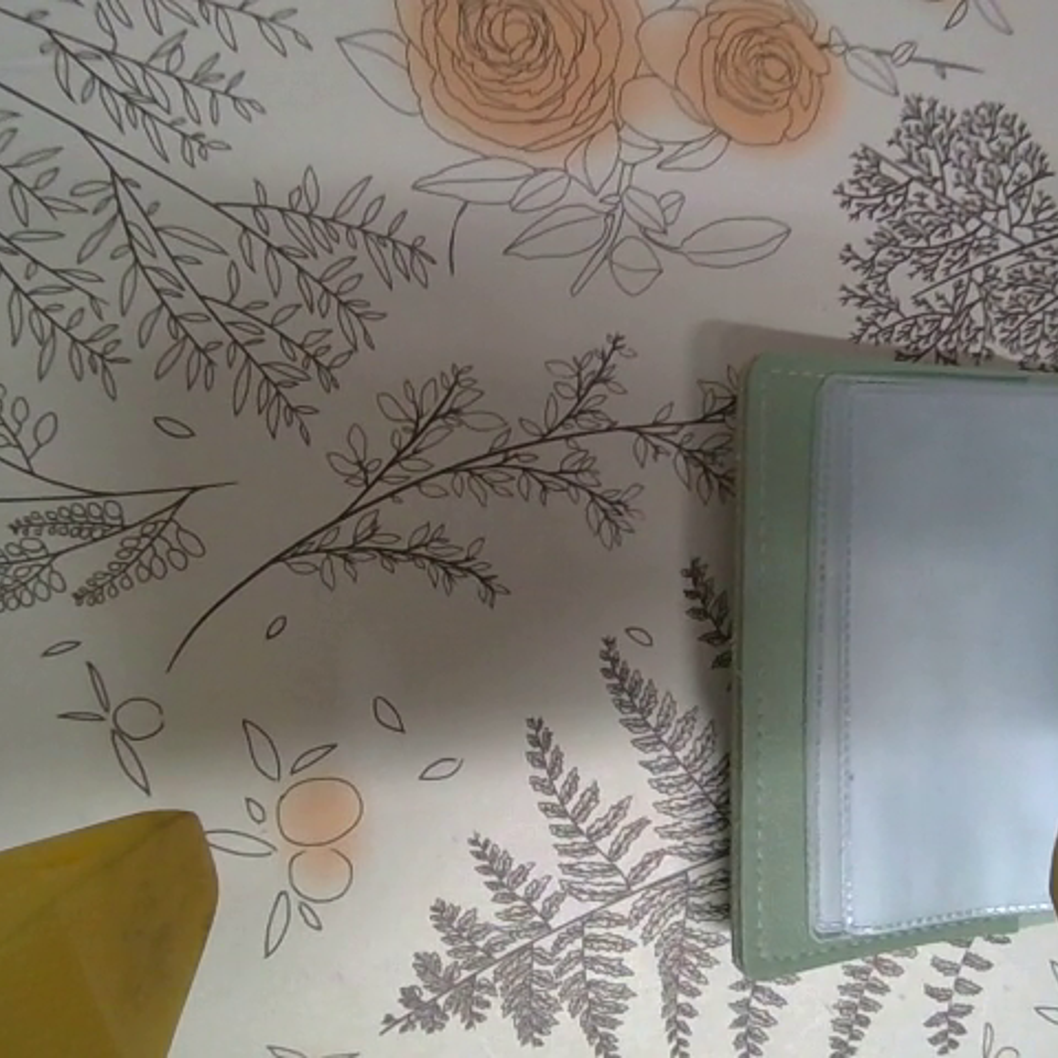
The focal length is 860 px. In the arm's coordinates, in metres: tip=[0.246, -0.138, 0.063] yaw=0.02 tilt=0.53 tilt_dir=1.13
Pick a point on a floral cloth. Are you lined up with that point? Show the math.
Floral cloth: pixel (331, 318)
Spot straight below the gripper: (557, 743)
Offset right in the image ≈ -0.035 m
Offset up in the image ≈ 0.070 m
Image right, in the arm's axes = (cos(yaw), sin(yaw)) = (cos(0.02), sin(0.02)) = (1.000, 0.020)
Image up, in the arm's axes = (-sin(yaw), cos(yaw)) = (-0.020, 1.000)
Move = offset right * image right + offset up * image up = -0.035 * (1.000, 0.020) + 0.070 * (-0.020, 1.000) = (-0.036, 0.069) m
Target = tip + move = (0.246, -0.138) + (-0.036, 0.069) = (0.210, -0.069) m
Distance to move = sqrt((-0.036)^2 + 0.069^2) = 0.078 m
Lined up (within 0.02 m)? 0.078 >= 0.02, so no
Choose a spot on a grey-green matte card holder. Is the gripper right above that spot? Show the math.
Grey-green matte card holder: pixel (1026, 596)
Spot straight below the gripper: (557, 743)
Offset right in the image ≈ 0.090 m
Offset up in the image ≈ 0.022 m
Image right, in the arm's axes = (cos(yaw), sin(yaw)) = (cos(0.02), sin(0.02)) = (1.000, 0.020)
Image up, in the arm's axes = (-sin(yaw), cos(yaw)) = (-0.020, 1.000)
Move = offset right * image right + offset up * image up = 0.090 * (1.000, 0.020) + 0.022 * (-0.020, 1.000) = (0.090, 0.024) m
Target = tip + move = (0.246, -0.138) + (0.090, 0.024) = (0.336, -0.114) m
Distance to move = sqrt(0.090^2 + 0.024^2) = 0.093 m
Lined up (within 0.02 m)? 0.093 >= 0.02, so no
